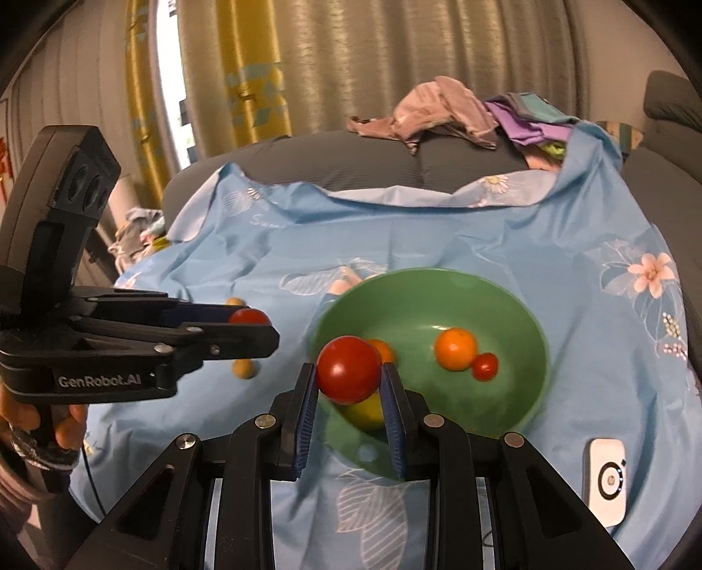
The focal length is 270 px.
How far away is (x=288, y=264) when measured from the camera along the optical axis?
0.459 metres

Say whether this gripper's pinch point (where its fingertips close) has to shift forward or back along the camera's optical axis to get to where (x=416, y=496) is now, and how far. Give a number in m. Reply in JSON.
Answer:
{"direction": "forward", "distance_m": 0.040}

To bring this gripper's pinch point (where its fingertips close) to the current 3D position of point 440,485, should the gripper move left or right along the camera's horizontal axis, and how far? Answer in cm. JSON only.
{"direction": "right", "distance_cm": 2.1}

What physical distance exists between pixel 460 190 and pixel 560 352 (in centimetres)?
38.2

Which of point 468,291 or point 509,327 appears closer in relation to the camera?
point 509,327

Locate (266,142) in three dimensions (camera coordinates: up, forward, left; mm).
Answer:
(443, 638, 231)

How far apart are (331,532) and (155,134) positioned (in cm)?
140.6

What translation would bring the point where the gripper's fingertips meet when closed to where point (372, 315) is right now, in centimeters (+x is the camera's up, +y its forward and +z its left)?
(2.1, 16.0, -2.4)

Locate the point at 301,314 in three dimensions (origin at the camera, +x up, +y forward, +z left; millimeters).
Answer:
(-19, 358, 64)

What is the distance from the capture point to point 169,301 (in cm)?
13.8

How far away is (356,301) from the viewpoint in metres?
0.275

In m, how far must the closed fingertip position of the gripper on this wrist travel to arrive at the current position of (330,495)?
0.132

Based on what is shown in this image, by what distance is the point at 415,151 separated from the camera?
550 mm

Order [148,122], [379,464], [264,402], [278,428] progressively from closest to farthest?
[278,428] < [379,464] < [264,402] < [148,122]

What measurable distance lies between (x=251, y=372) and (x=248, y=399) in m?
0.033

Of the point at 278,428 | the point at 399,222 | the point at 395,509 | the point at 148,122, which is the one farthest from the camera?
the point at 148,122

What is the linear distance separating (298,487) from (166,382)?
0.491 ft

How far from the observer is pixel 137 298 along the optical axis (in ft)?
0.409

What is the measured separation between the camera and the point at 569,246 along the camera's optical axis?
418 mm

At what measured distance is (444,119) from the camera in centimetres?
46.3

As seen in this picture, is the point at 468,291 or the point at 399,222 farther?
the point at 399,222

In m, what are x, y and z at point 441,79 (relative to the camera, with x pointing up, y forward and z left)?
(0.541, 0.466, -0.223)

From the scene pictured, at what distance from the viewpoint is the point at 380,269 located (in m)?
0.400

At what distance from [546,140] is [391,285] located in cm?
51.8

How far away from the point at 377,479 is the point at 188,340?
183mm

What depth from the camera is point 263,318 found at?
0.148 meters
